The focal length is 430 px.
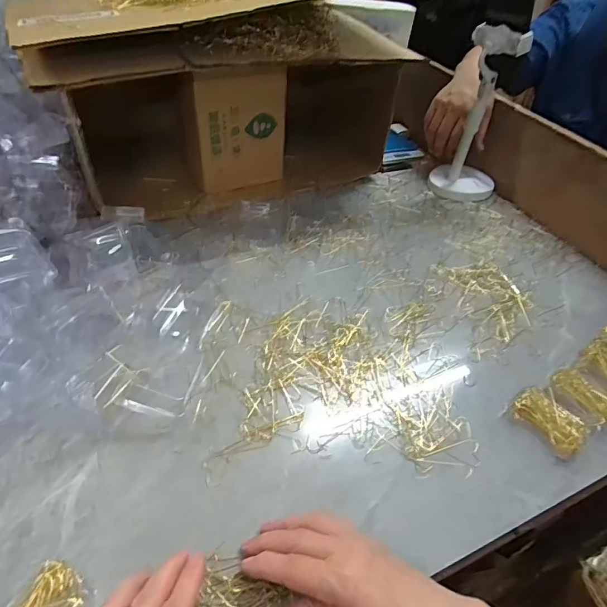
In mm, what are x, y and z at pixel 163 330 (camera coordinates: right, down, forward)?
(-164, 31, 501)

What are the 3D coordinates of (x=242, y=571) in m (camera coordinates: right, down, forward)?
(-0.046, 0.204, 0.326)

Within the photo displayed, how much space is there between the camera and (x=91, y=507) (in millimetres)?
361

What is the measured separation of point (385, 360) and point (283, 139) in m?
0.443

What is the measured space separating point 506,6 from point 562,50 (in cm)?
54.4

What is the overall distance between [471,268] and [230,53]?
459mm

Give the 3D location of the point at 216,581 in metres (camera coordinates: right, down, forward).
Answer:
(-0.066, 0.210, 0.325)

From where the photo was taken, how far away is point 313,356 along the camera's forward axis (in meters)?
0.495

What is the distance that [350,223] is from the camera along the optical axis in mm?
714

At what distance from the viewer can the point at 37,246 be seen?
48.0 cm

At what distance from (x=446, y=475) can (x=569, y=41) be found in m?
1.187

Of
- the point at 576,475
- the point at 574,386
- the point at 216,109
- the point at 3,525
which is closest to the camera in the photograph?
the point at 3,525

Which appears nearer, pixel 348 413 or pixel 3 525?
pixel 3 525

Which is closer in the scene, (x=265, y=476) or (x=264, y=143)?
(x=265, y=476)

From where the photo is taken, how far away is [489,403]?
18.54 inches

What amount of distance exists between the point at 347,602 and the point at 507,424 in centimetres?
26.2

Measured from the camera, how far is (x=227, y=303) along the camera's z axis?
0.542 metres

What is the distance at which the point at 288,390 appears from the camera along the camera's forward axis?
1.498 feet

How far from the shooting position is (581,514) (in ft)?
2.776

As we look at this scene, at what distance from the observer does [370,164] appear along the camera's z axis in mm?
811

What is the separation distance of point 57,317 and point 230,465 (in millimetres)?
255

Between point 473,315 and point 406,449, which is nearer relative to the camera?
point 406,449

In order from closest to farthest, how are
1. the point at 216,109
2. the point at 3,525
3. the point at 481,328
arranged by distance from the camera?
the point at 3,525 → the point at 481,328 → the point at 216,109
